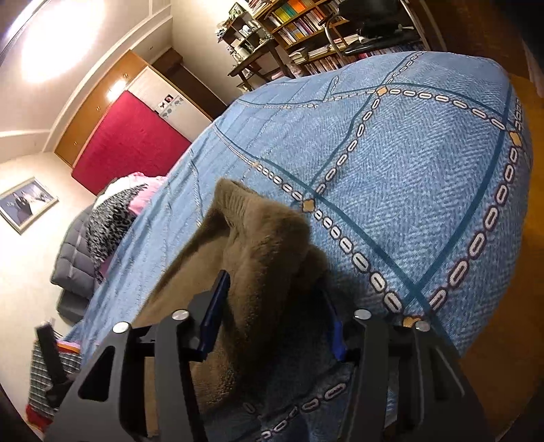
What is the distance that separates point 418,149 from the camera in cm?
10.0

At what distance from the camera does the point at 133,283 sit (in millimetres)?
479

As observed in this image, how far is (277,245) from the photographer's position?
95mm

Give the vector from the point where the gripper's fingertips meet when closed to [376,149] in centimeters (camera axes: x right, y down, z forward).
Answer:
(7.6, -9.0, 0.1)

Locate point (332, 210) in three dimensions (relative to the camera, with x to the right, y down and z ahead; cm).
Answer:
(4.4, -0.8, 14.3)

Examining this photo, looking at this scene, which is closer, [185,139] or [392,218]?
[392,218]

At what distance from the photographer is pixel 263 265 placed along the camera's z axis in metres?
0.094

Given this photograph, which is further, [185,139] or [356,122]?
[185,139]

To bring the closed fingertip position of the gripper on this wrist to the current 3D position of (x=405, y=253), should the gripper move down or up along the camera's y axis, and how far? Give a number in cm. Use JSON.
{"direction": "up", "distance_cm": 2.1}

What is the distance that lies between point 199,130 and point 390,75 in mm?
3802

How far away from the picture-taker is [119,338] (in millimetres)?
54

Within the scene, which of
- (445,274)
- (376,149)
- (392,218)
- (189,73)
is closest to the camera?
(445,274)

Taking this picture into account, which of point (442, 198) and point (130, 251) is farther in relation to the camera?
point (130, 251)

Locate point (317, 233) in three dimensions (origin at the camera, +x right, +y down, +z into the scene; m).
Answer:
(0.034, 0.007, 0.144)

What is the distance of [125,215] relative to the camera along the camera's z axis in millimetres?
1028

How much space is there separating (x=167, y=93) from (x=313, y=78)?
3.807 meters

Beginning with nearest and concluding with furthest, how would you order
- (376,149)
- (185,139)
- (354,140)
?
(376,149)
(354,140)
(185,139)

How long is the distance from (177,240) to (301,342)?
1.115 ft

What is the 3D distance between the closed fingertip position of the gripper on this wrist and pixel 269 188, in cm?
10.6

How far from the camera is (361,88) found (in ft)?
0.592

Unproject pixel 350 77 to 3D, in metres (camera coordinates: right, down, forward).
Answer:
(0.108, -0.195, 0.214)

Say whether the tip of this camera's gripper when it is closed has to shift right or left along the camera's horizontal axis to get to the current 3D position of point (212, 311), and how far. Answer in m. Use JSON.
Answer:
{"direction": "left", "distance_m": 0.025}

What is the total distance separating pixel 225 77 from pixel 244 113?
4267mm

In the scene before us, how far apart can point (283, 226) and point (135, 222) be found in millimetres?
818

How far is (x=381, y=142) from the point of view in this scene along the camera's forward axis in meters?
0.128

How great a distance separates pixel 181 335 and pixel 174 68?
6.302 m

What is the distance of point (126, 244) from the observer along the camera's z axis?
0.696m
